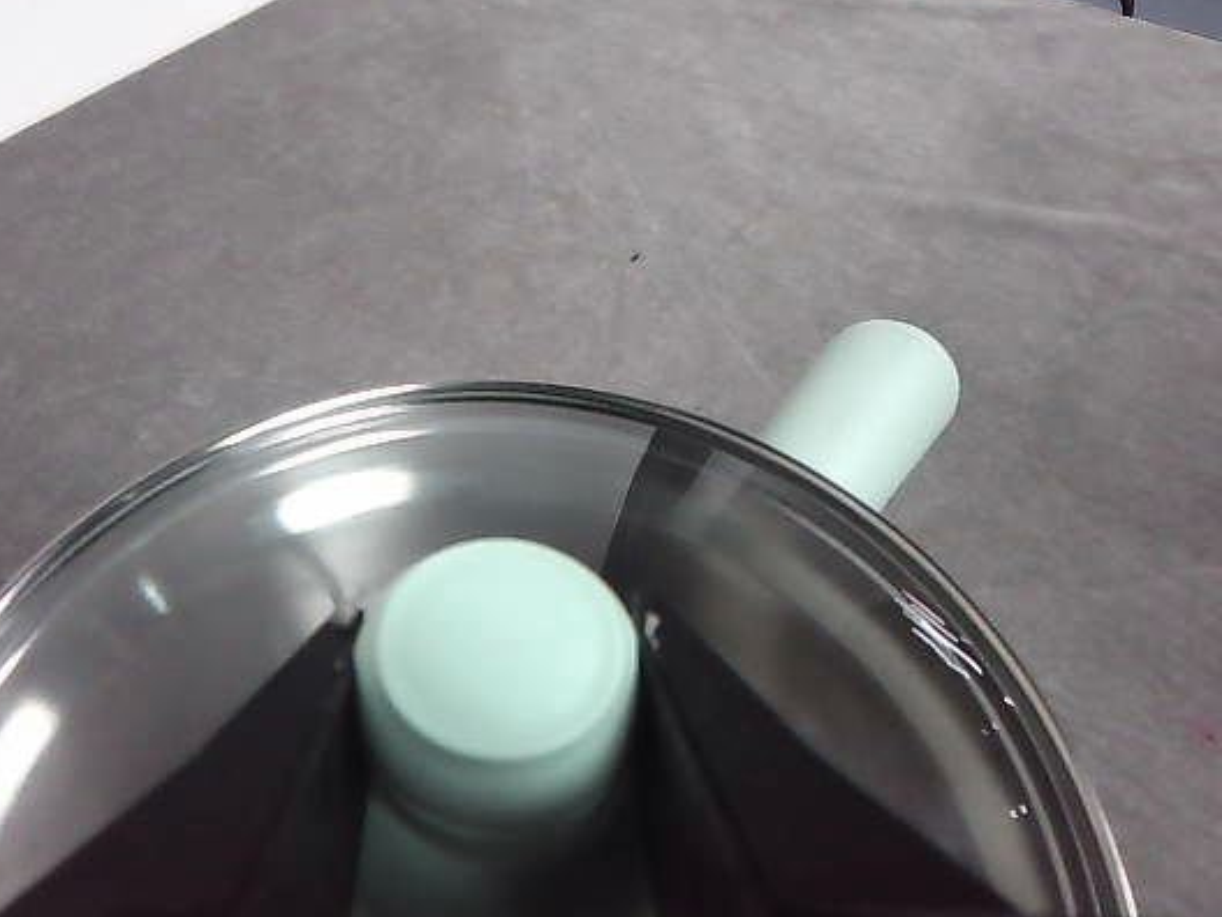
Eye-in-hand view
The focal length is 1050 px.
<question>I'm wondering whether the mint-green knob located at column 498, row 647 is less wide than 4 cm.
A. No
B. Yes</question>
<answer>B. Yes</answer>
